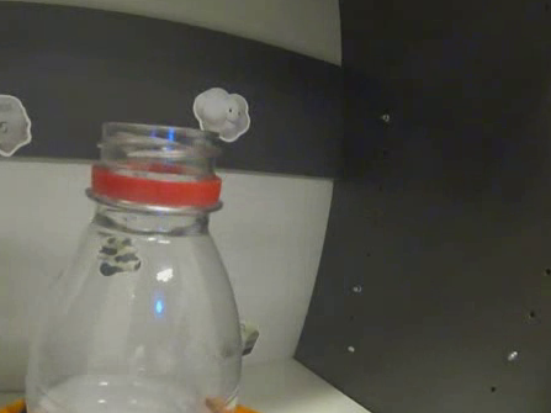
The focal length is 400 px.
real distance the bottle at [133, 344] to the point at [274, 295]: 28.4 centimetres
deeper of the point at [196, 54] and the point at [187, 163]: the point at [196, 54]
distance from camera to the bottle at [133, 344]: 8.4 centimetres
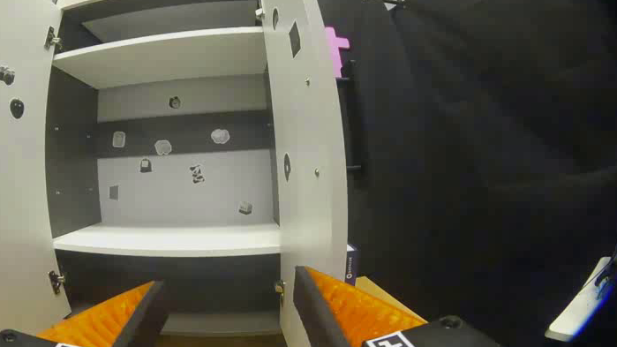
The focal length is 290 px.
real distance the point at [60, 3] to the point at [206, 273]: 96.2 centimetres
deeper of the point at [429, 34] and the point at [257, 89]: the point at [429, 34]
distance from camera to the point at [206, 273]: 77.9 centimetres
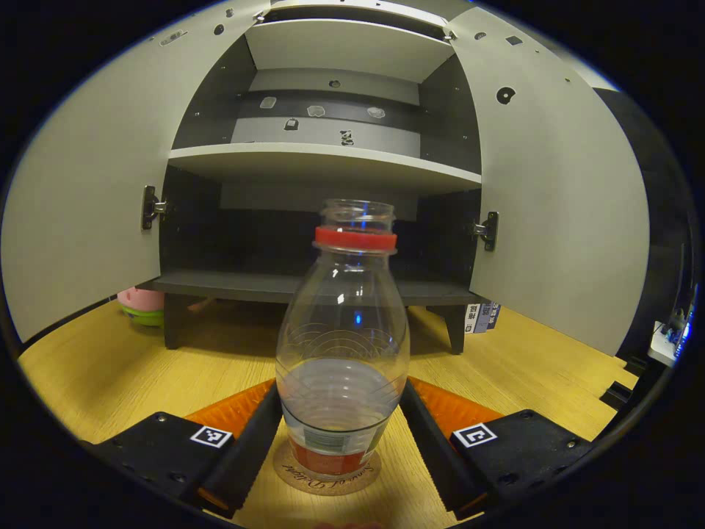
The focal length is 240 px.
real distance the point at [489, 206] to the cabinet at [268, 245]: 45.1 centimetres
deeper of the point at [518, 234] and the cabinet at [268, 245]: the cabinet at [268, 245]
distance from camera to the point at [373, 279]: 9.9 centimetres
